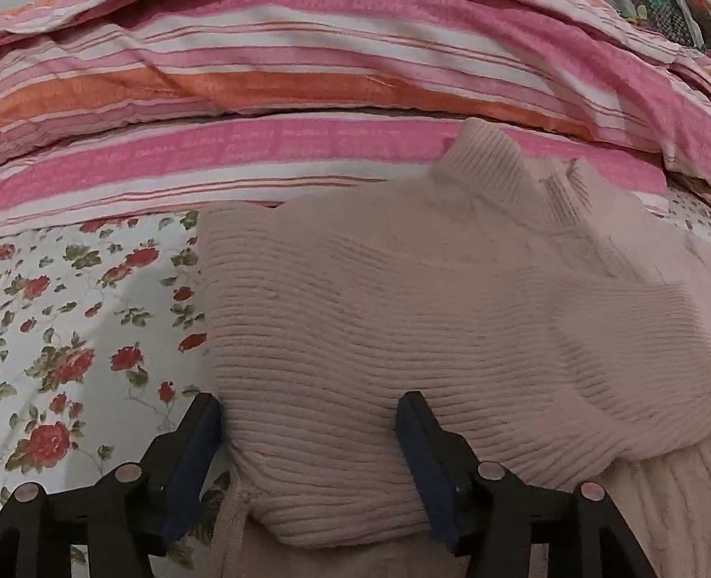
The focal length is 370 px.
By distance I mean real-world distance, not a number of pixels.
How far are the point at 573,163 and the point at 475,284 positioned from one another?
177 millimetres

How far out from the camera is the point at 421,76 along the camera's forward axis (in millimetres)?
240

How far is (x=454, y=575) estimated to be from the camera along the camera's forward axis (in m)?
0.08

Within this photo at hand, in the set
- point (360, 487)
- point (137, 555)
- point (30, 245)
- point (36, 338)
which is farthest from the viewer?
point (30, 245)

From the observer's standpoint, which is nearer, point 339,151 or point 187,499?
point 187,499

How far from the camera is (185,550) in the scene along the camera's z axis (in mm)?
79

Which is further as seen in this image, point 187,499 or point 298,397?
point 298,397

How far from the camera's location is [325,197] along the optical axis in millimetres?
197

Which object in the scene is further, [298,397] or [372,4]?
[372,4]

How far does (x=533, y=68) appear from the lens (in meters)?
0.23

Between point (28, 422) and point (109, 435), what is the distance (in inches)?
1.72

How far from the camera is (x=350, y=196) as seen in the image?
0.20 meters

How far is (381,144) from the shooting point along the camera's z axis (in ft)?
0.80

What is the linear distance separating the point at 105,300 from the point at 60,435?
0.07 metres

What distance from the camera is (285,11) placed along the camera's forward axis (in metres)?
0.20

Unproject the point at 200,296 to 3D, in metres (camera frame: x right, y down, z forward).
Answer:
(-0.070, 0.003, 0.156)

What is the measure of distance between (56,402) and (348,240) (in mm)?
146

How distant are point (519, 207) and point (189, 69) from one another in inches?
9.64

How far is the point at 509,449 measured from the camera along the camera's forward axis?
10.2cm

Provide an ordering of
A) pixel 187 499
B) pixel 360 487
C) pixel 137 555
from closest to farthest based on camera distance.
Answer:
pixel 137 555
pixel 187 499
pixel 360 487

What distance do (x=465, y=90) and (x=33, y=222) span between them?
0.35 metres

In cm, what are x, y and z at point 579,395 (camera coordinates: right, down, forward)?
(8.7, 3.8, 11.7)

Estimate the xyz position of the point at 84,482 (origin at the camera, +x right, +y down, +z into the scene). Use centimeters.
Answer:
(-8.9, 6.5, 8.6)
